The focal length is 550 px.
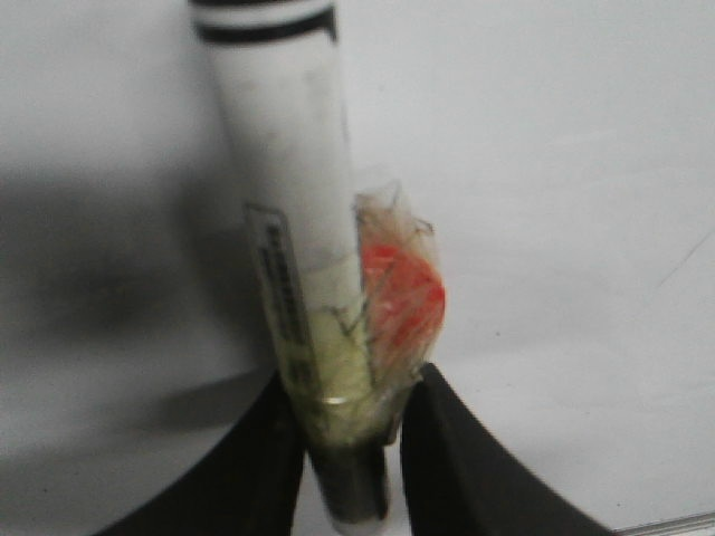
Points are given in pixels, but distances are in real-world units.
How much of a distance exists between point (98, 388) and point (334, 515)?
0.054 meters

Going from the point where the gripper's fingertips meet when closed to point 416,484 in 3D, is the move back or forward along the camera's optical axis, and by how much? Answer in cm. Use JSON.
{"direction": "back", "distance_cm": 1.9}

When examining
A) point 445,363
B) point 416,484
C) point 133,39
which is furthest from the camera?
point 445,363

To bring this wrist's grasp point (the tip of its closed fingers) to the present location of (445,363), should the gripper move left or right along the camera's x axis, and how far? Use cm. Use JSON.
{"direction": "right", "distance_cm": 2.0}

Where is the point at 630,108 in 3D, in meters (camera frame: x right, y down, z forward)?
(0.043, -0.022, 0.089)

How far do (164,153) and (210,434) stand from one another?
2.83 inches

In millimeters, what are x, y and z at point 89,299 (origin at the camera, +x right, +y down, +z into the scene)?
(-48, 10, 100)

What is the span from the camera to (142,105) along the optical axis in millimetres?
79

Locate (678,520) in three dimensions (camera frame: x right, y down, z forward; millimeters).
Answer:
(110, 95, 191)

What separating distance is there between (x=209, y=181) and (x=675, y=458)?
0.504 feet

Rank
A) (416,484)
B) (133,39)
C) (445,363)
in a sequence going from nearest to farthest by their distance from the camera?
(133,39)
(416,484)
(445,363)

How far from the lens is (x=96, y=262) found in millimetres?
95

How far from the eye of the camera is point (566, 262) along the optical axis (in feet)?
0.352

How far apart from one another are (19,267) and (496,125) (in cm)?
8.3

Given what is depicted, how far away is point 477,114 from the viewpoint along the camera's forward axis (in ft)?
0.281

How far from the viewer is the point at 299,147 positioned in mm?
68

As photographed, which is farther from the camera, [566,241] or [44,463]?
[44,463]

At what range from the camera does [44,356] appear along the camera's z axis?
0.349ft

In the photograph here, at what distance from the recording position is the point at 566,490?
0.164 meters

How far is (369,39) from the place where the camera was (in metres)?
0.077

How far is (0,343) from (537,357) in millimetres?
109

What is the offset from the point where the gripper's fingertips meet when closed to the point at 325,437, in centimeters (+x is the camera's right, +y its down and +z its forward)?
(-0.5, -0.1, -2.3)

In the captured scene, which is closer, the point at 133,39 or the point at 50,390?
the point at 133,39

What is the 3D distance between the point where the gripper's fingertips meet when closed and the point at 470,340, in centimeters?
2.8

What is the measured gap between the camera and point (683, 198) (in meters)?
0.101
